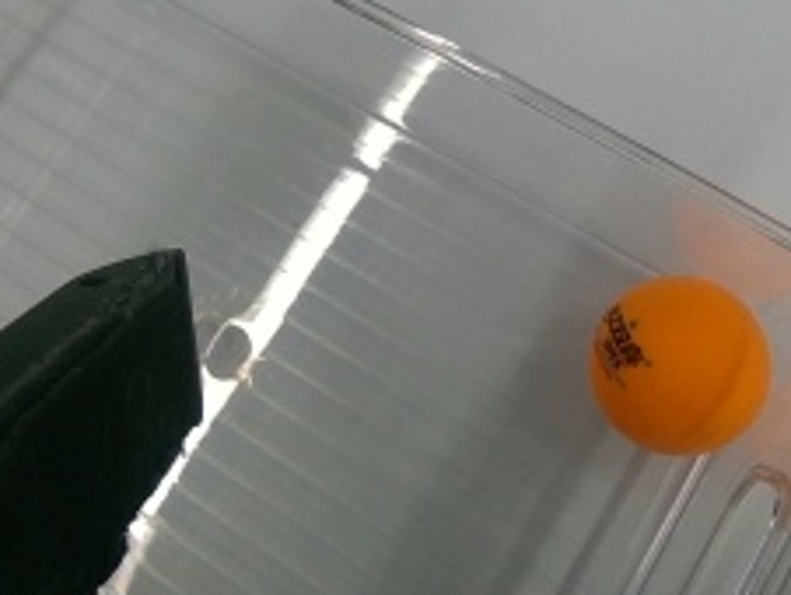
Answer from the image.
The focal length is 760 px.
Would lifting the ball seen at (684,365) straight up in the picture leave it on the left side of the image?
no
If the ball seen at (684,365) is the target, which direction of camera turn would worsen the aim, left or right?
left
